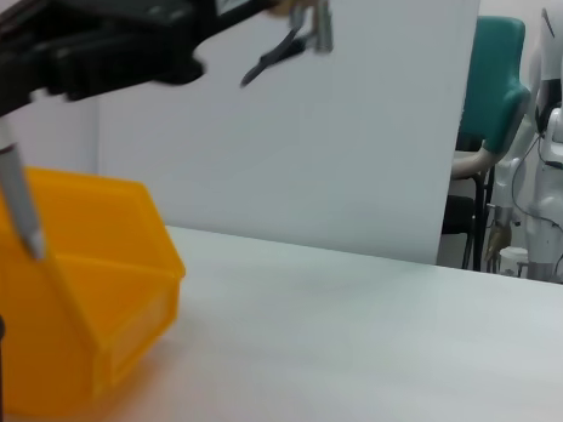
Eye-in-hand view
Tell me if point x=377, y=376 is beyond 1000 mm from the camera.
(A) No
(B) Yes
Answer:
A
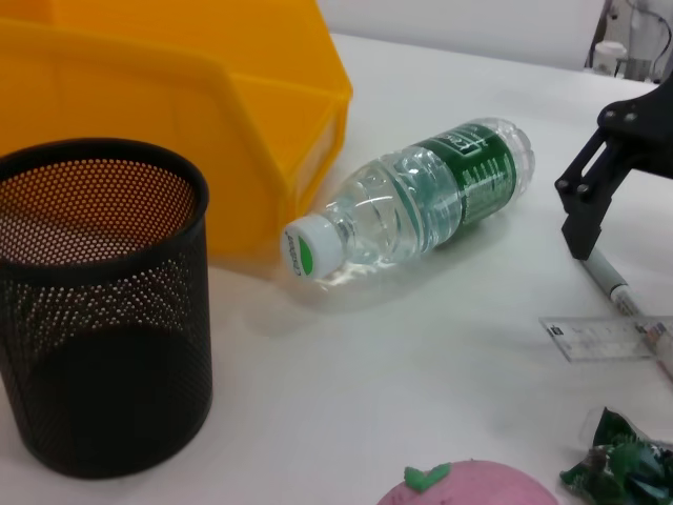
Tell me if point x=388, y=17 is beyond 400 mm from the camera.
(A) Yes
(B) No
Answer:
A
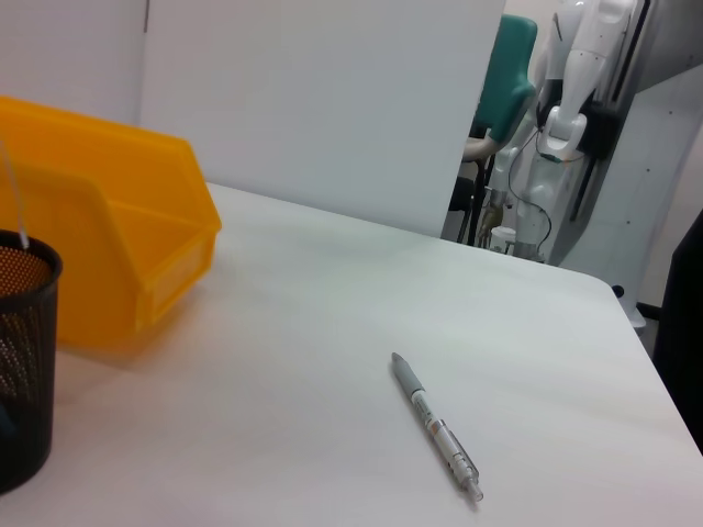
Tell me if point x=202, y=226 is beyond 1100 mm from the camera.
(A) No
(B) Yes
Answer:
A
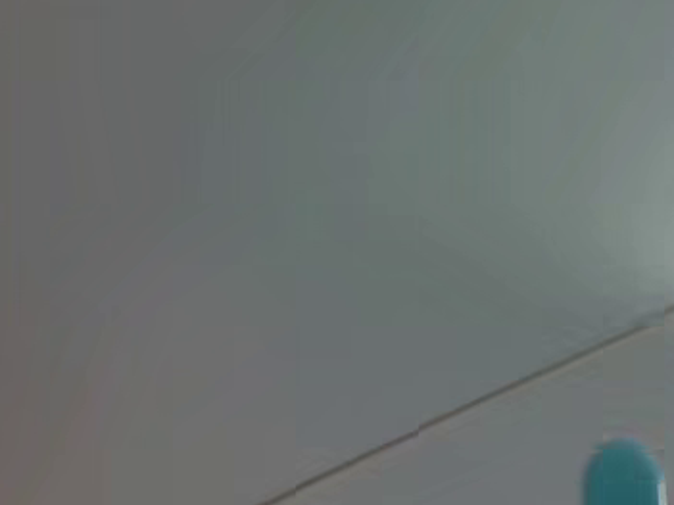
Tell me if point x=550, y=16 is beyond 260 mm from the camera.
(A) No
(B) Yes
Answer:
B
